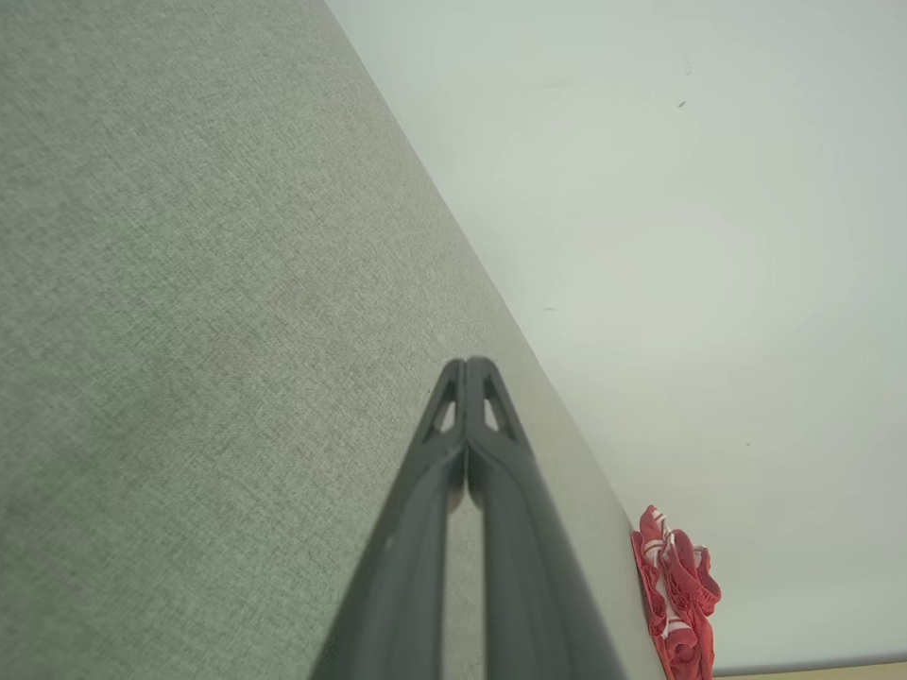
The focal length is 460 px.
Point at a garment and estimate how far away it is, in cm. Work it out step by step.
Position in the image: (677, 589)
Edge pixels: (645, 599), (717, 585)
Apparent size = √((717 − 645)² + (599 − 585)²) = 73 px
True size ≈ 9.7 cm
Depth = focal length × true size ÷ apparent size = 460 × 9.7 ÷ 73 = 61.1 cm
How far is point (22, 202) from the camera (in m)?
0.141
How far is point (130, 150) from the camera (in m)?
0.180
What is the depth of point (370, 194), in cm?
34.9
